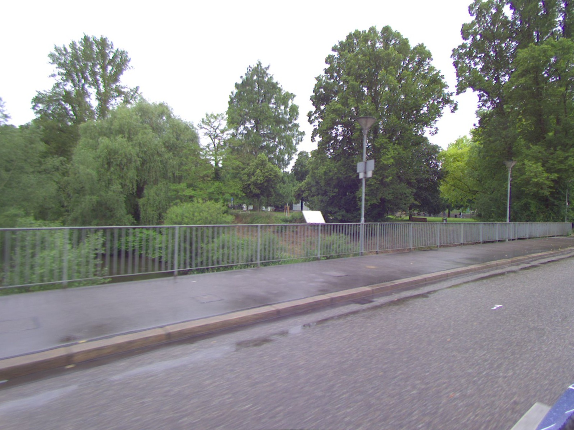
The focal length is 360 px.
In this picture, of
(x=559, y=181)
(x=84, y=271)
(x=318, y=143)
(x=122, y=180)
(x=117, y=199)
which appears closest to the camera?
(x=84, y=271)

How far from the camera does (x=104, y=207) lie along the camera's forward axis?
51978 mm

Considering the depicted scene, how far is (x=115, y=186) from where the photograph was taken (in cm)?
4195

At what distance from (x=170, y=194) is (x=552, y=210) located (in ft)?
142

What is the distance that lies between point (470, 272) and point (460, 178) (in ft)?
151

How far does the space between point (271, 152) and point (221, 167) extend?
13654 millimetres

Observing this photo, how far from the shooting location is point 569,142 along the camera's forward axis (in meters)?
26.4

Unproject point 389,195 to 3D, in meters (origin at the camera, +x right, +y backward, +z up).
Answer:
(9.62, -33.16, 1.78)

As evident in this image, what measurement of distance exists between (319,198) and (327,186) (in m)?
3.00

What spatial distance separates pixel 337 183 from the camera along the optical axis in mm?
40904

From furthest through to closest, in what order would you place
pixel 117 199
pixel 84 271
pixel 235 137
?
pixel 235 137, pixel 117 199, pixel 84 271

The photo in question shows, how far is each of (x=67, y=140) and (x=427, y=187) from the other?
7118 centimetres

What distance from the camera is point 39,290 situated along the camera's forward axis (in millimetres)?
13555

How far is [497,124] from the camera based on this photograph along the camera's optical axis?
1244 inches

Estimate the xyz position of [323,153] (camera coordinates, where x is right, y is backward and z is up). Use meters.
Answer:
(3.75, -36.77, 6.13)

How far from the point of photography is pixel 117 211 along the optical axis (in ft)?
147

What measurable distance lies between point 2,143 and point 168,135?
25.2m

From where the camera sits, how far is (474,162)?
4539 centimetres

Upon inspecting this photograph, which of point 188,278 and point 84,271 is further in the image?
point 188,278

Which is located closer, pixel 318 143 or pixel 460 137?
pixel 318 143

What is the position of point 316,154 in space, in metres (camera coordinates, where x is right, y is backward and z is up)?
(3.21, -38.81, 6.34)

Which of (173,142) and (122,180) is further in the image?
(173,142)

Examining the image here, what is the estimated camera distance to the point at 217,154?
5168cm
